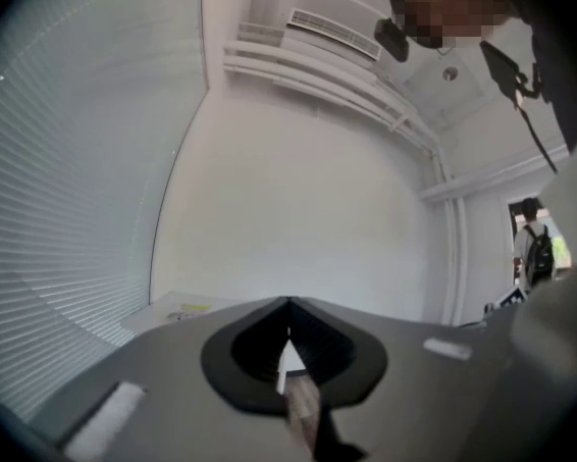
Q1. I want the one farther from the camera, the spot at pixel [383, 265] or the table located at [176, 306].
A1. spot at pixel [383, 265]

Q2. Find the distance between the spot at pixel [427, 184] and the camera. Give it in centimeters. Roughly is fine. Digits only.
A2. 177

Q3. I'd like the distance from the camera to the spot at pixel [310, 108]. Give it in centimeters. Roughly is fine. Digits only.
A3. 148

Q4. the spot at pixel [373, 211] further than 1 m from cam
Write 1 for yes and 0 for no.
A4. 1

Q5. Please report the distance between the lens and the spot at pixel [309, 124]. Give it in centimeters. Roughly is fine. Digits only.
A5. 142

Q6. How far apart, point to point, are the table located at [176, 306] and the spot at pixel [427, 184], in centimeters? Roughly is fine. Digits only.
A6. 311

